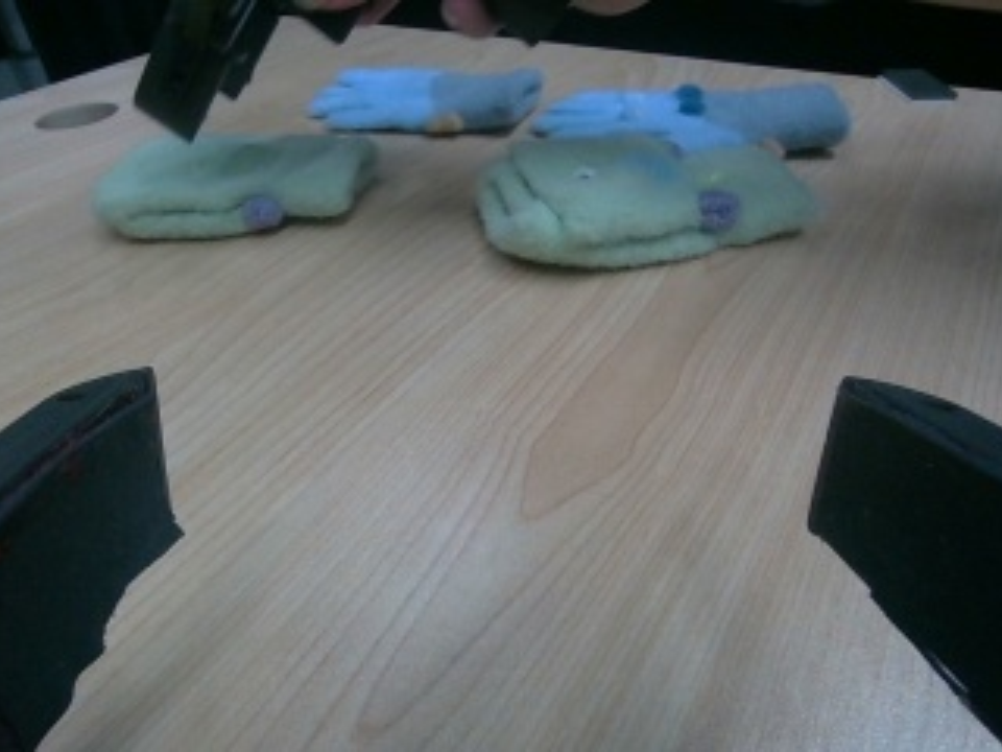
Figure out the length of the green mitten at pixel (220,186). Around 11.1 cm
